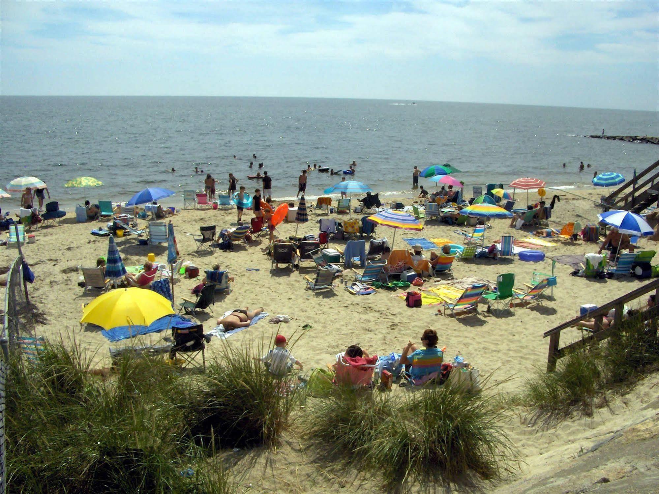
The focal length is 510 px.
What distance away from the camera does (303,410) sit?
16.0 ft

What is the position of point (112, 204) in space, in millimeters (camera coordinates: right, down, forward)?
(-8484, -1663, 20062)

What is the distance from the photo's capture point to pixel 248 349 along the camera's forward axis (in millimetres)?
5031

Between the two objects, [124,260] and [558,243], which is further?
[558,243]

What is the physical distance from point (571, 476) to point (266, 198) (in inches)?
656

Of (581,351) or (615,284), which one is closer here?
(581,351)

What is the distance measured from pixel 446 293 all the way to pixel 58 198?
21.2m

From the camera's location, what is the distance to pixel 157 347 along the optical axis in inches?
247

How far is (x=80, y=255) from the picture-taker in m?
12.6

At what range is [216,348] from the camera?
7.79 metres

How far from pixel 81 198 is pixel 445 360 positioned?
22.0 m

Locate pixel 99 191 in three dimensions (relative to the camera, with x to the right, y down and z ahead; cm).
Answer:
(-1177, -282, 2627)

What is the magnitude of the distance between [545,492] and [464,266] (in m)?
9.04

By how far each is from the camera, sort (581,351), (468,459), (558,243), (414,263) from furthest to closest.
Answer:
(558,243) > (414,263) > (581,351) > (468,459)

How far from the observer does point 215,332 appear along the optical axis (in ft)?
27.3

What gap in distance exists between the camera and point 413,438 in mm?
4121

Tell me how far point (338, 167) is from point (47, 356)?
113 feet

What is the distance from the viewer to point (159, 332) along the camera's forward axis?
7.68 metres

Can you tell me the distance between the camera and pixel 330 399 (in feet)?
15.3

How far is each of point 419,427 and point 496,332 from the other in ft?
15.6

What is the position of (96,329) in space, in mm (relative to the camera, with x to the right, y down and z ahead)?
(-3889, 1368, 8547)

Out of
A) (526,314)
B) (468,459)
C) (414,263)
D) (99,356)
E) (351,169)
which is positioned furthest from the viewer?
(351,169)

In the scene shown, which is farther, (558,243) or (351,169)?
(351,169)
